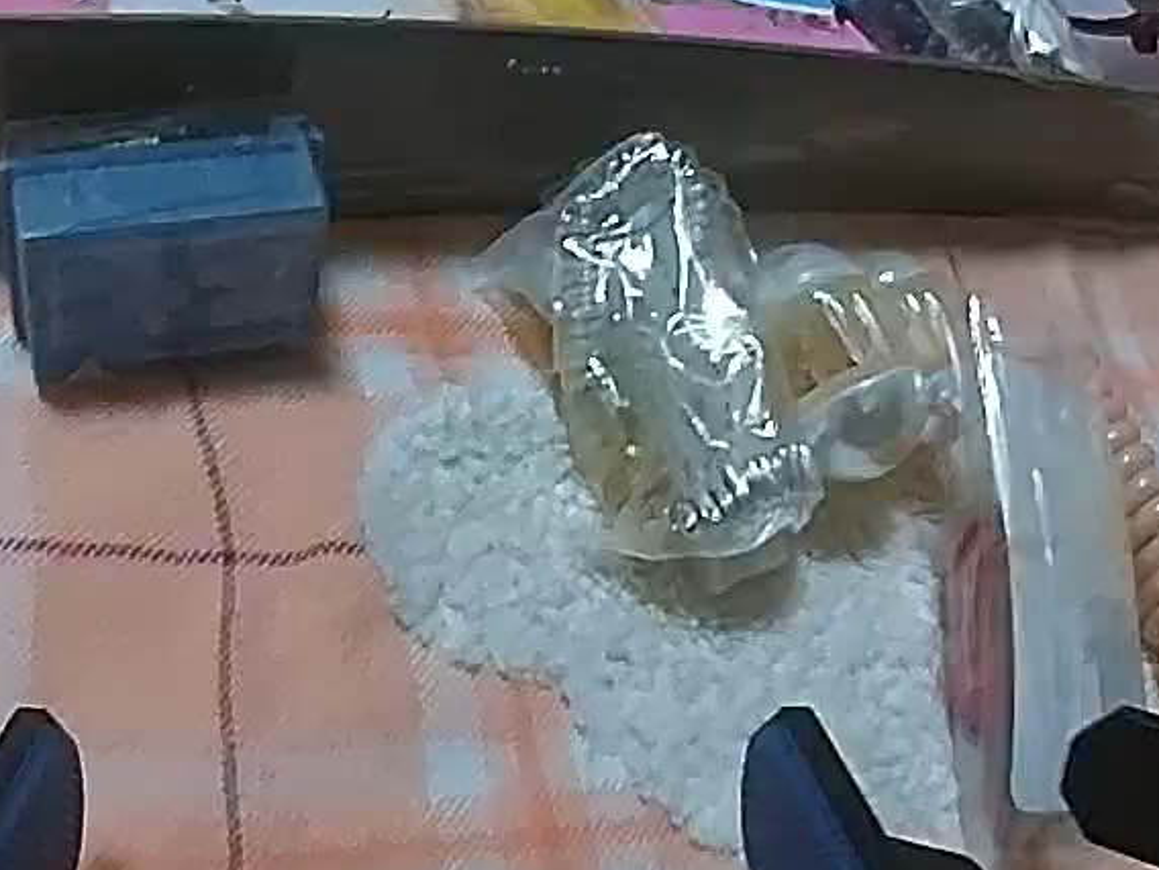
> What's the grasp width for the small blue box?
approx. 4.3 cm
> Estimate the distance between the camera and the small blue box.
approx. 16.2 cm
